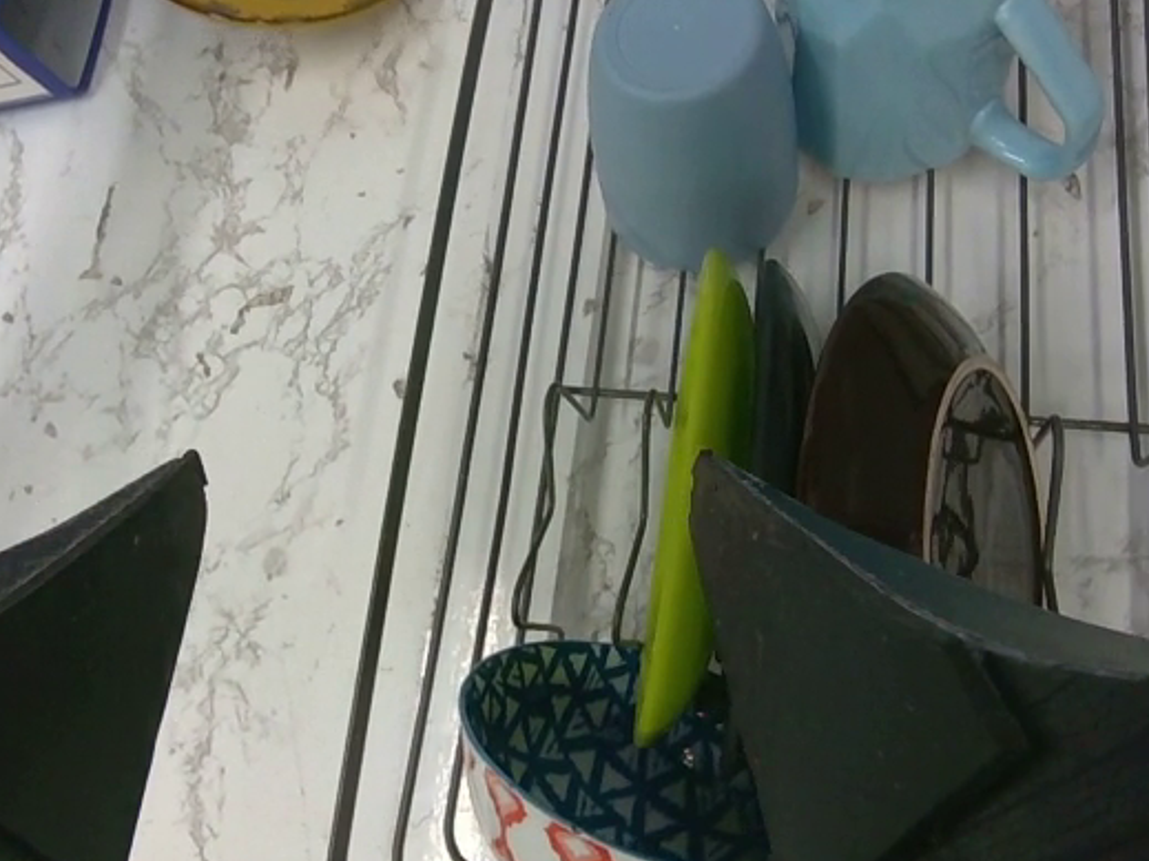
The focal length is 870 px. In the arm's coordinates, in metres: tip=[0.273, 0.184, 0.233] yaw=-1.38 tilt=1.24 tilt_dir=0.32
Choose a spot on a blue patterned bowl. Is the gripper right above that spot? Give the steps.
Blue patterned bowl: at (694, 828)
Spot straight below the gripper: (649, 590)
Gap right in the image ≈ 0.016 m
Gap up in the image ≈ -0.077 m
Image right, in the arm's axes = (cos(yaw), sin(yaw)) = (cos(-1.38), sin(-1.38)) = (0.190, -0.982)
Image up, in the arm's axes = (-sin(yaw), cos(yaw)) = (0.982, 0.190)
Move = gap right × image right + gap up × image up = 0.016 × (0.190, -0.982) + (-0.077) × (0.982, 0.190) = (-0.073, -0.030) m
Goal = tip + move = (0.273, 0.184) + (-0.073, -0.030) = (0.200, 0.154) m
Distance to move = √((-0.073)² + (-0.030)²) = 0.079 m
Lined up (within 0.02 m)? 0.079 ≥ 0.02, so no
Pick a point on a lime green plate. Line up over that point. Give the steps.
Lime green plate: at (718, 375)
Spot straight below the gripper: (649, 590)
Gap right in the image ≈ 0.042 m
Gap up in the image ≈ 0.045 m
Image right, in the arm's axes = (cos(yaw), sin(yaw)) = (cos(-1.38), sin(-1.38)) = (0.190, -0.982)
Image up, in the arm's axes = (-sin(yaw), cos(yaw)) = (0.982, 0.190)
Move = gap right × image right + gap up × image up = 0.042 × (0.190, -0.982) + 0.045 × (0.982, 0.190) = (0.052, -0.033) m
Goal = tip + move = (0.273, 0.184) + (0.052, -0.033) = (0.325, 0.151) m
Distance to move = √(0.052² + (-0.033)²) = 0.062 m
Lined up to begin with (within 0.02 m)? 0.062 ≥ 0.02, so no
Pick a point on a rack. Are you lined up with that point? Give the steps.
Rack: at (1048, 260)
Spot straight below the gripper: (649, 590)
Gap right in the image ≈ 0.163 m
Gap up in the image ≈ 0.114 m
Image right, in the arm's axes = (cos(yaw), sin(yaw)) = (cos(-1.38), sin(-1.38)) = (0.190, -0.982)
Image up, in the arm's axes = (-sin(yaw), cos(yaw)) = (0.982, 0.190)
Move = gap right × image right + gap up × image up = 0.163 × (0.190, -0.982) + 0.114 × (0.982, 0.190) = (0.143, -0.138) m
Goal = tip + move = (0.273, 0.184) + (0.143, -0.138) = (0.416, 0.046) m
Distance to move = √(0.143² + (-0.138)²) = 0.199 m
Lined up (within 0.02 m)? 0.199 ≥ 0.02, so no
